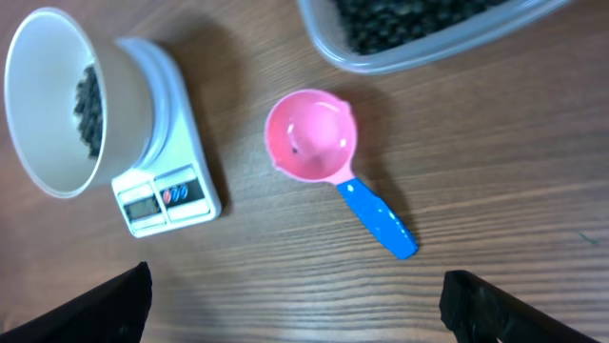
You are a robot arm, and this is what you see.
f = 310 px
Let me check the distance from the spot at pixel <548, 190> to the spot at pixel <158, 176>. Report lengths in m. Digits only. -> 0.358
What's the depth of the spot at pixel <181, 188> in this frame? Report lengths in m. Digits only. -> 0.337
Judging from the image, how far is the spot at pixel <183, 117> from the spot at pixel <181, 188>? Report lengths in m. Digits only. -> 0.076
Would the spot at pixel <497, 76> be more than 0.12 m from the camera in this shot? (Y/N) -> Y.
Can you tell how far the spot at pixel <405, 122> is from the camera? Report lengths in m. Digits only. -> 0.244
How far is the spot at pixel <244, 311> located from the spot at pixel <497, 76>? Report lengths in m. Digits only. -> 0.330
